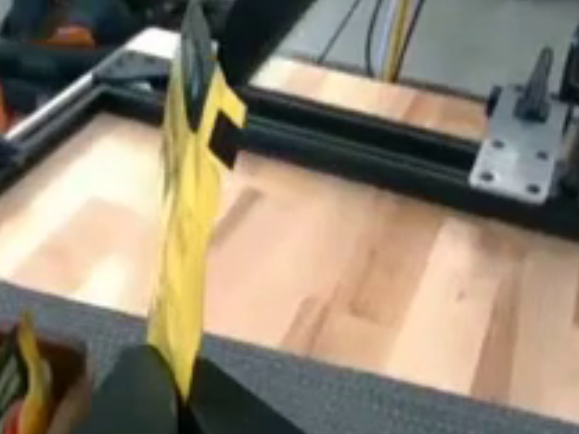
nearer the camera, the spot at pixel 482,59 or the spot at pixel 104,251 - the spot at pixel 104,251
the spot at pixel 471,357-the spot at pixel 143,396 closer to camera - the spot at pixel 143,396
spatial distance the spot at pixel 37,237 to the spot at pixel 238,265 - 13 cm
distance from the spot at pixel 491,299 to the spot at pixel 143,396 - 50 cm
